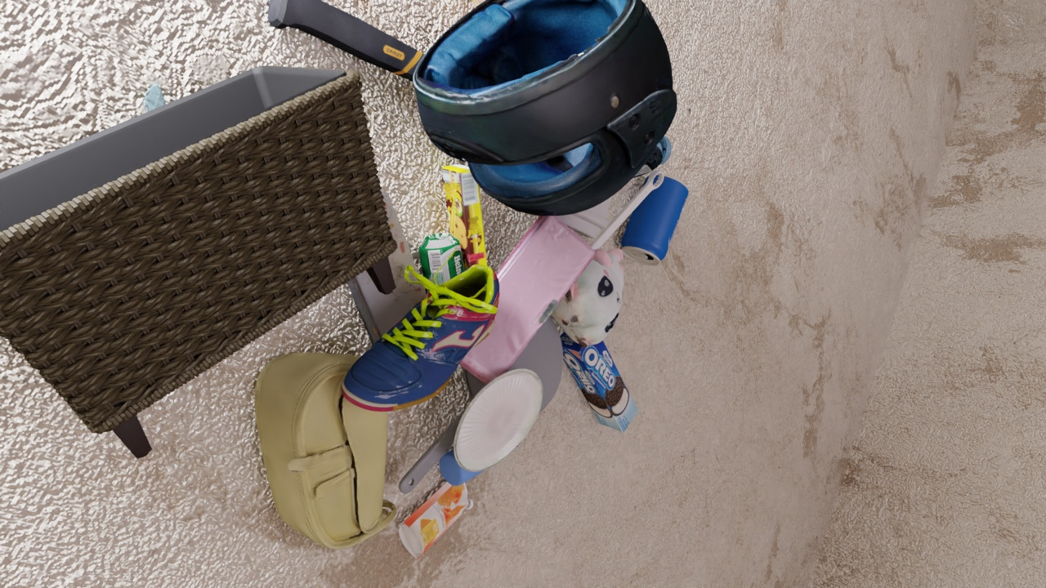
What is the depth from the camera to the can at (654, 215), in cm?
128.4
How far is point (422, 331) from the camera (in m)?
0.790
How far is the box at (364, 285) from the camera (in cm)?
88.5
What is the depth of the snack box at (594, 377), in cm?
125.3
